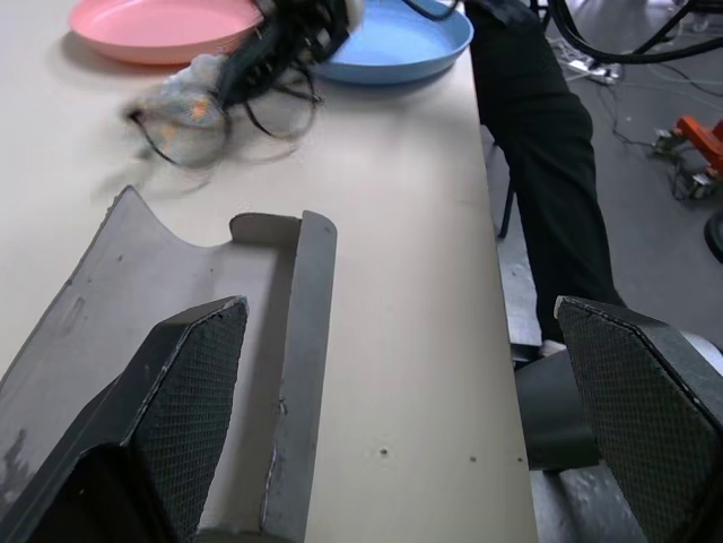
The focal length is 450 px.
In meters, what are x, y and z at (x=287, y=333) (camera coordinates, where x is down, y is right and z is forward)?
(0.024, -0.030, 0.182)

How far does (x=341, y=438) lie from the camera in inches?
7.39

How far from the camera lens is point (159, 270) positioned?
237 millimetres

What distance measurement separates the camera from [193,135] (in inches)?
13.34

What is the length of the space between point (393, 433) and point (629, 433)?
0.126 metres

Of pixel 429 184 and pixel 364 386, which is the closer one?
pixel 364 386

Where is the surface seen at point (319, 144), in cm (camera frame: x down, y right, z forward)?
(-9.7, -3.2, 33.7)

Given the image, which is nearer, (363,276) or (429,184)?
(363,276)

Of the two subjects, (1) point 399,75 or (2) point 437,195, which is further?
(1) point 399,75

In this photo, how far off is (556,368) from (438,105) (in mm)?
256

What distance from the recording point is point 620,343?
0.078 m

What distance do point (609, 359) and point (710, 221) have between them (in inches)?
61.69

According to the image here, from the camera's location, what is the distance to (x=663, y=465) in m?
0.066

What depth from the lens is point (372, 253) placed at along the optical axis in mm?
261

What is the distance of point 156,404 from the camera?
0.203ft

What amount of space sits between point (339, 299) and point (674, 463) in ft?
0.600

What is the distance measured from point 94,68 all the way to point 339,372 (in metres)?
0.395

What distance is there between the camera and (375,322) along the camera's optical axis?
0.749 feet

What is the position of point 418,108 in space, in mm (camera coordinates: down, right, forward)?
(-142, 49, 382)

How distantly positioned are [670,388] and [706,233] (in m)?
1.550

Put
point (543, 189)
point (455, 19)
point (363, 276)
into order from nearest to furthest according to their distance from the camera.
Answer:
1. point (363, 276)
2. point (455, 19)
3. point (543, 189)

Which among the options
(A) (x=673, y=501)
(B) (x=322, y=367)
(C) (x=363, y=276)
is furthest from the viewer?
(C) (x=363, y=276)

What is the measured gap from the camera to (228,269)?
24.5cm
